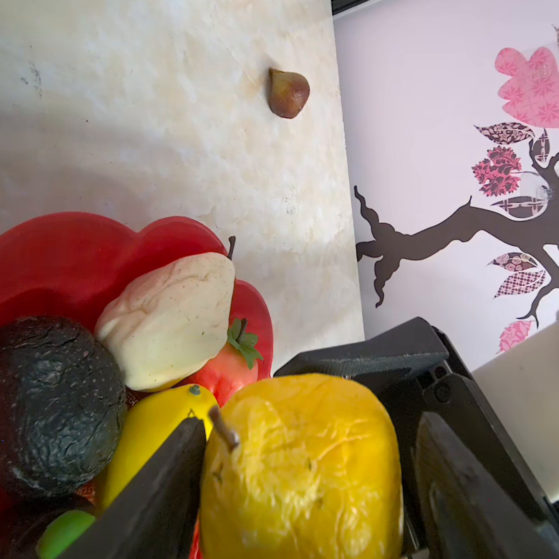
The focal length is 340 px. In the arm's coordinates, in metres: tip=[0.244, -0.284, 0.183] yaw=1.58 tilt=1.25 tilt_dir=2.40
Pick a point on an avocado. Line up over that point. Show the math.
Avocado: at (51, 408)
Going straight down, the gripper lands at: (306, 437)
Gap right in the picture ≈ -0.003 m
Gap up in the picture ≈ 0.001 m
Picture right, in the arm's axes = (cos(yaw), sin(yaw)) = (cos(1.58), sin(1.58)) = (-0.009, 1.000)
Picture up, in the arm's axes = (-sin(yaw), cos(yaw)) = (-1.000, -0.009)
Move = gap right * picture right + gap up * picture up = -0.003 * (-0.009, 1.000) + 0.001 * (-1.000, -0.009) = (-0.001, -0.003) m
Target = tip + move = (0.244, -0.284) + (-0.001, -0.003) = (0.243, -0.287) m
Length of the move = sqrt((-0.001)^2 + (-0.003)^2) = 0.003 m
Lined up already (within 0.02 m)? 0.003 < 0.02, so yes
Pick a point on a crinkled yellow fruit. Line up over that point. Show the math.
Crinkled yellow fruit: at (303, 494)
Going straight down, the gripper lands at: (306, 437)
Gap right in the picture ≈ -0.019 m
Gap up in the picture ≈ -0.006 m
Picture right, in the arm's axes = (cos(yaw), sin(yaw)) = (cos(1.58), sin(1.58)) = (-0.009, 1.000)
Picture up, in the arm's axes = (-sin(yaw), cos(yaw)) = (-1.000, -0.009)
Move = gap right * picture right + gap up * picture up = -0.019 * (-0.009, 1.000) + (-0.006) * (-1.000, -0.009) = (0.006, -0.019) m
Target = tip + move = (0.244, -0.284) + (0.006, -0.019) = (0.250, -0.303) m
Length of the move = sqrt(0.006^2 + (-0.019)^2) = 0.01992 m
Lined up already (within 0.02 m)? 0.01992 < 0.02, so yes
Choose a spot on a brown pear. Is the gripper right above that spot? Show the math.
Brown pear: at (290, 85)
Going straight down, the gripper lands at: (306, 437)
Gap right in the picture ≈ 0.198 m (measured in the arm's xy plane; from this camera angle, the point appears left of the landing spot)
Gap up in the picture ≈ 0.312 m
Picture right, in the arm's axes = (cos(yaw), sin(yaw)) = (cos(1.58), sin(1.58)) = (-0.009, 1.000)
Picture up, in the arm's axes = (-sin(yaw), cos(yaw)) = (-1.000, -0.009)
Move = gap right * picture right + gap up * picture up = 0.198 * (-0.009, 1.000) + 0.312 * (-1.000, -0.009) = (-0.314, 0.195) m
Target = tip + move = (0.244, -0.284) + (-0.314, 0.195) = (-0.070, -0.089) m
Length of the move = sqrt((-0.314)^2 + 0.195^2) = 0.370 m
Lined up (within 0.02 m)? 0.370 >= 0.02, so no
